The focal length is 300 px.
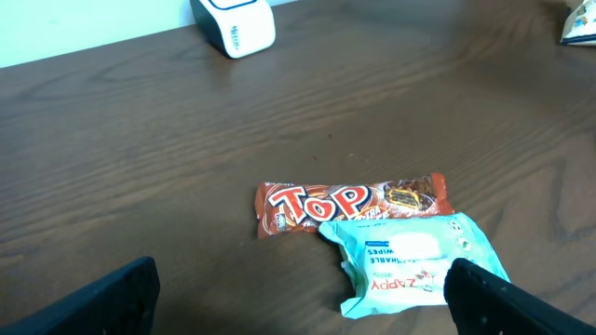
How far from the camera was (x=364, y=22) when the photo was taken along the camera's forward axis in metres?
0.55

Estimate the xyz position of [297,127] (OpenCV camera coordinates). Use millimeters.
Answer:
(-3, -47, 348)

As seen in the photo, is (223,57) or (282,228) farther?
(223,57)

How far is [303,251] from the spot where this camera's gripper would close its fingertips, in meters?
0.15

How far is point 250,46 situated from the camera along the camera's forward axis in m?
0.44

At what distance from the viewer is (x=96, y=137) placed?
32.8cm

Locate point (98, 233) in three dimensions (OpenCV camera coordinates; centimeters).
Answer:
(-16.9, 5.5, 25.2)

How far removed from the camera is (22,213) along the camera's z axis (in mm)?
262

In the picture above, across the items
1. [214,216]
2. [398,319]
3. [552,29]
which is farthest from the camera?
[552,29]

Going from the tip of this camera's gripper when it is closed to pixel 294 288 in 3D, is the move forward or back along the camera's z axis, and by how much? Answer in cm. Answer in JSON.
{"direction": "forward", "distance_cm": 13.1}

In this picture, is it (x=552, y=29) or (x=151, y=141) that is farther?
(x=552, y=29)

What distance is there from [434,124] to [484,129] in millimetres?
58

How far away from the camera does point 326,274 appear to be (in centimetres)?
23.4

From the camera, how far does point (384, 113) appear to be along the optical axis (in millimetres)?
368

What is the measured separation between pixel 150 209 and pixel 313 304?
16.4 cm

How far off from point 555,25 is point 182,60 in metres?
0.67

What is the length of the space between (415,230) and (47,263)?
0.28 metres

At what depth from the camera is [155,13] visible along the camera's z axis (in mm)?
487

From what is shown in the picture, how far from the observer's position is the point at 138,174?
0.970ft

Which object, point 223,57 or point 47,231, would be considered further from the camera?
point 223,57

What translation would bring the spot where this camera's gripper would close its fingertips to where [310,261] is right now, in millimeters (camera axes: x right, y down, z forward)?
(9, 40, 145)

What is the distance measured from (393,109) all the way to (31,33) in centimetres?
50.8

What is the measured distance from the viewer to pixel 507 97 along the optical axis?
399mm

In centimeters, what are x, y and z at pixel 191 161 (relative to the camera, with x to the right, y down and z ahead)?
(-11.1, -0.7, 30.9)

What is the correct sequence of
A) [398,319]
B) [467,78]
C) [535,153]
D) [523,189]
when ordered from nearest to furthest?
[398,319], [523,189], [535,153], [467,78]

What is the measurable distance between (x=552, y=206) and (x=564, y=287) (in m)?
0.08

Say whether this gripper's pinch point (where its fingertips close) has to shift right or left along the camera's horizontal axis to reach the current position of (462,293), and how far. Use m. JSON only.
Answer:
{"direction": "right", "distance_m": 0.047}
